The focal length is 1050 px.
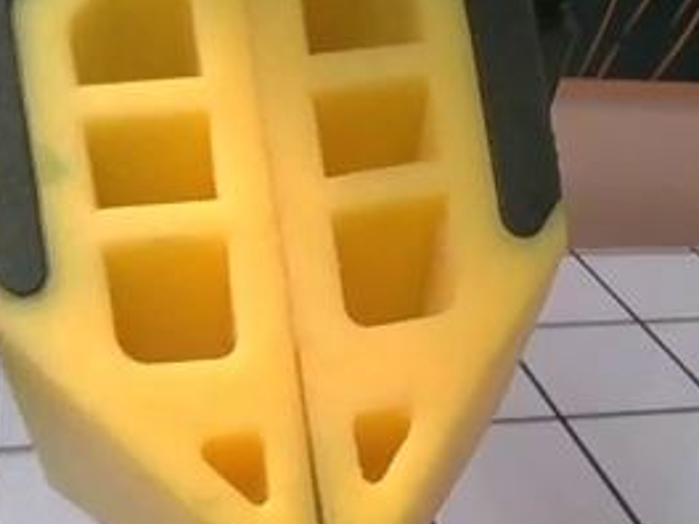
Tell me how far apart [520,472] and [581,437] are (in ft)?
0.169

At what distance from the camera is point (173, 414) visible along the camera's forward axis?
0.084 meters

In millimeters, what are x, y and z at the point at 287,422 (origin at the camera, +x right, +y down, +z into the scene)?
(-5, 13, 85)

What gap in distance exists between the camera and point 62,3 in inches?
3.62

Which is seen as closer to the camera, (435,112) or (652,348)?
(435,112)

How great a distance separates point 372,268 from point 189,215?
0.71 inches

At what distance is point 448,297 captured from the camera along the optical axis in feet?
0.306

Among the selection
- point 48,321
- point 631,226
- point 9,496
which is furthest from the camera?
point 631,226

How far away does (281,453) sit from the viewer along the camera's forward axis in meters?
0.084

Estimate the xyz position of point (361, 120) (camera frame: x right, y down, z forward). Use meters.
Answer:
(0.001, -0.012, 0.096)

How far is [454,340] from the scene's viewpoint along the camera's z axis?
0.296ft

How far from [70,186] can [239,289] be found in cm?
1.7

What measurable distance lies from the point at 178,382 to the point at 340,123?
1.10 inches

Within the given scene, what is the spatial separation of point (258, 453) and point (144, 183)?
0.027 metres

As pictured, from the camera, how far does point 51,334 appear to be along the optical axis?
8.4cm

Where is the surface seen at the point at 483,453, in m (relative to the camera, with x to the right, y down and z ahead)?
(0.068, 0.099, 0.533)

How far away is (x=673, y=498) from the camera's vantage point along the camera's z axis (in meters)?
0.515

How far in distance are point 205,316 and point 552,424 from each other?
493 mm

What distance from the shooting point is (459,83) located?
0.314 ft

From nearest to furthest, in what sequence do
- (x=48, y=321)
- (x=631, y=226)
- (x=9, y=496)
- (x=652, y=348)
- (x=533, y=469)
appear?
(x=48, y=321), (x=9, y=496), (x=533, y=469), (x=652, y=348), (x=631, y=226)

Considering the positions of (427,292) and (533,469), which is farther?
(533,469)

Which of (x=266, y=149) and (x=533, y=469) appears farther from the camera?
(x=533, y=469)

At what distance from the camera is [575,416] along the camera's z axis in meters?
0.573
